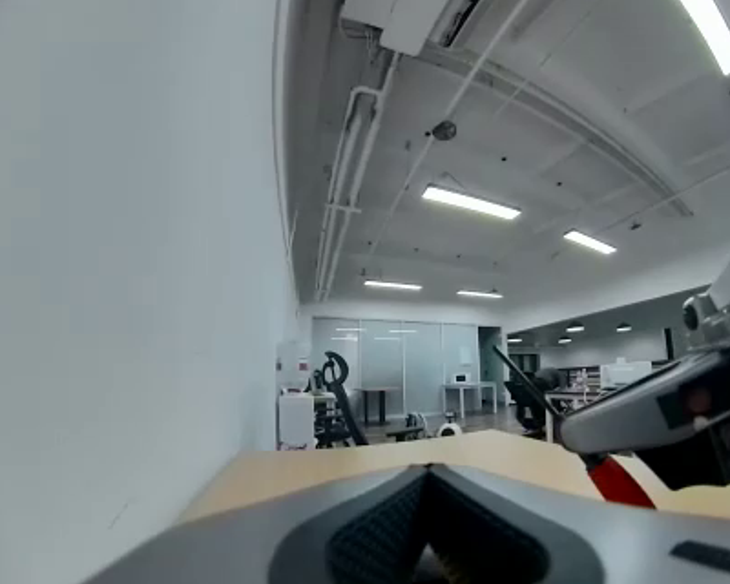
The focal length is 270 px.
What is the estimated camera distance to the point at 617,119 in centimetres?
176.1

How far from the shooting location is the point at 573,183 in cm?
300.2

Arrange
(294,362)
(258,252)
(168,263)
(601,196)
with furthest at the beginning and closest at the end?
(601,196) > (294,362) > (258,252) > (168,263)

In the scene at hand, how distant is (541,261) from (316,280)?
4541 mm

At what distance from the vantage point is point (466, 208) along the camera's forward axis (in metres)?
3.959

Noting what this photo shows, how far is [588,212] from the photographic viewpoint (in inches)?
135.35

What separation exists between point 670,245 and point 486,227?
339.7 centimetres

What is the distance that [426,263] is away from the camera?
5.701 meters

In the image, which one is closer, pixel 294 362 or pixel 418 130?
pixel 294 362

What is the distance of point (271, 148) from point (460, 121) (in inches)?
84.26

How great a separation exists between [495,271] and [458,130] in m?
3.929

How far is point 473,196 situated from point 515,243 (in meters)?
2.869

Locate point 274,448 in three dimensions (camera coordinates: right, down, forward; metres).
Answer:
(-0.695, 1.099, 1.802)

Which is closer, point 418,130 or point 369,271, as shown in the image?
point 418,130

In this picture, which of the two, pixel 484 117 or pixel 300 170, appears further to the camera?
pixel 300 170

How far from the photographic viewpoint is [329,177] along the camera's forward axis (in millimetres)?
3437

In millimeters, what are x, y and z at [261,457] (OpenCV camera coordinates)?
(-356, 520, 795)

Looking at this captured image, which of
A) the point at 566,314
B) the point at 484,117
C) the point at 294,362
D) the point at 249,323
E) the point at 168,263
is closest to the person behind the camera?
the point at 168,263

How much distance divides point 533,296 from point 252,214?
553.0 cm

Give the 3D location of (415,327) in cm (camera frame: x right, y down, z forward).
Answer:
(97.6, 69.4, 531.0)

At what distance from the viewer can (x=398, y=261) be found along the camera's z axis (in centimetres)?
564.7

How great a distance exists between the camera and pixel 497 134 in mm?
2590

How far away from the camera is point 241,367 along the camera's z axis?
1.065m
